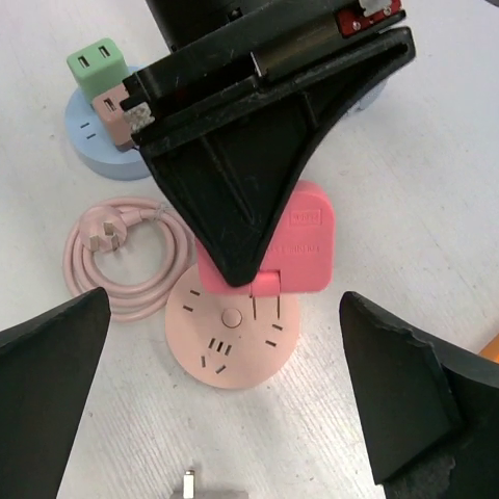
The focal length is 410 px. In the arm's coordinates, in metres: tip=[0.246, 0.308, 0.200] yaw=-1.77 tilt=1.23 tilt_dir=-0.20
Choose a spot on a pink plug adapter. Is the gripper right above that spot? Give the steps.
Pink plug adapter: at (107, 103)
Going straight down, the gripper lands at: (228, 350)
Offset right in the picture ≈ -0.094 m
Offset up in the picture ≈ 0.175 m
Picture right, in the arm's axes = (cos(yaw), sin(yaw)) = (cos(-1.77), sin(-1.77)) = (-0.198, -0.980)
Picture up, in the arm's axes = (-sin(yaw), cos(yaw)) = (0.980, -0.198)
Move = offset right · picture right + offset up · picture up = -0.094 · (-0.198, -0.980) + 0.175 · (0.980, -0.198) = (0.190, 0.057) m
New position = tip + move = (0.246, 0.308) + (0.190, 0.057) = (0.436, 0.365) m
Distance to move = √(0.190² + 0.057²) = 0.198 m
Lined up (within 0.02 m)? 0.198 ≥ 0.02, so no
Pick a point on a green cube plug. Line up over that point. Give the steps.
Green cube plug: at (98, 67)
Going straight down, the gripper lands at: (228, 350)
Offset right in the picture ≈ -0.104 m
Offset up in the picture ≈ 0.207 m
Picture right, in the arm's axes = (cos(yaw), sin(yaw)) = (cos(-1.77), sin(-1.77)) = (-0.198, -0.980)
Picture up, in the arm's axes = (-sin(yaw), cos(yaw)) = (0.980, -0.198)
Move = offset right · picture right + offset up · picture up = -0.104 · (-0.198, -0.980) + 0.207 · (0.980, -0.198) = (0.223, 0.061) m
New position = tip + move = (0.246, 0.308) + (0.223, 0.061) = (0.469, 0.369) m
Distance to move = √(0.223² + 0.061²) = 0.231 m
Lined up to begin with (within 0.02 m)? 0.231 ≥ 0.02, so no
